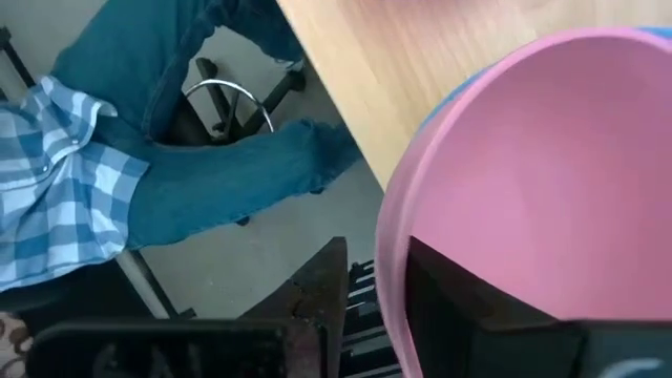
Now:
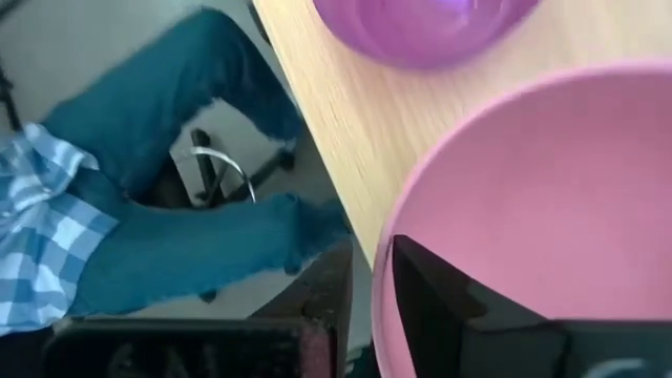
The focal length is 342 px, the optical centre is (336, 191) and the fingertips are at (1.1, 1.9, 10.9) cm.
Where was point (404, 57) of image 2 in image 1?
out of view
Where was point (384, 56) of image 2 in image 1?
out of view
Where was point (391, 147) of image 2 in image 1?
[397, 81]
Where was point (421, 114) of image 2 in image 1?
[426, 46]
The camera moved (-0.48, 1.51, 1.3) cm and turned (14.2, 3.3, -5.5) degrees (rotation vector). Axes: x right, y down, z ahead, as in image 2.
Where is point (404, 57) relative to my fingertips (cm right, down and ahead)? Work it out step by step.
Match in image 1: out of view, so can't triangulate
Depth: about 18.2 cm
Right of the camera = (x - centre x) * depth / focal length = (404 - 336) * 18.2 / 342 = 3.6 cm
Down from the camera = (y - centre y) * depth / focal length = (57 - 191) * 18.2 / 342 = -7.1 cm
Offset = (right, down, depth) - fingertips = (3.6, -7.1, 18.2) - (1.1, 1.9, 10.9) = (2.5, -9.0, 7.3) cm
If I closed now, would that point be between the fingertips? no
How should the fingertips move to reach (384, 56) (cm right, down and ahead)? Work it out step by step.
Match in image 1: out of view, so can't triangulate
Depth: about 18.2 cm
Right of the camera = (x - centre x) * depth / focal length = (384 - 336) * 18.2 / 342 = 2.6 cm
Down from the camera = (y - centre y) * depth / focal length = (56 - 191) * 18.2 / 342 = -7.2 cm
Offset = (right, down, depth) - fingertips = (2.6, -7.2, 18.2) - (1.1, 1.9, 10.9) = (1.5, -9.1, 7.3) cm
If I closed now, would that point be between the fingertips? no
